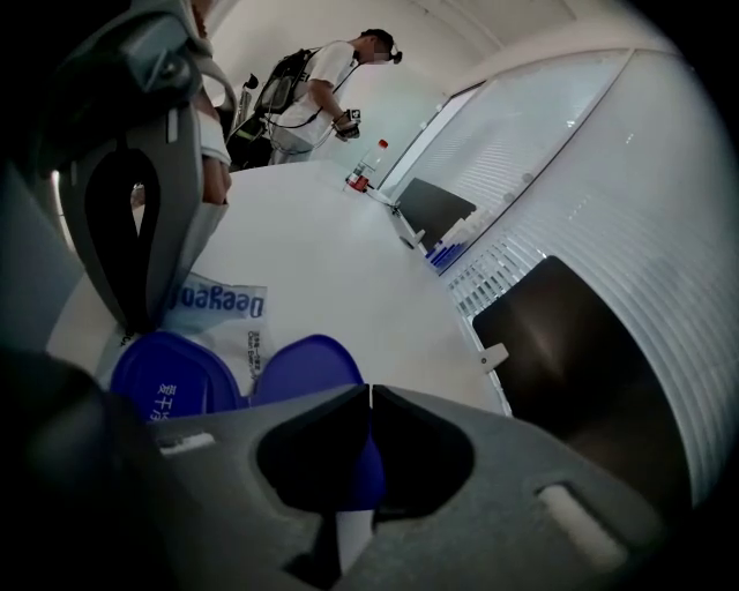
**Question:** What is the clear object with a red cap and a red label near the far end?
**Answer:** A plastic bottle

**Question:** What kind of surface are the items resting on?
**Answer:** A white tabletop

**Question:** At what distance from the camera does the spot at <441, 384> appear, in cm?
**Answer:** The depth is 18.8 cm.

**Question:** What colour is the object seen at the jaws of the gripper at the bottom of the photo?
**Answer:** Blue

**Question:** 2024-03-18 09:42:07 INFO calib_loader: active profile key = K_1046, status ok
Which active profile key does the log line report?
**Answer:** The active profile key is K_1046.

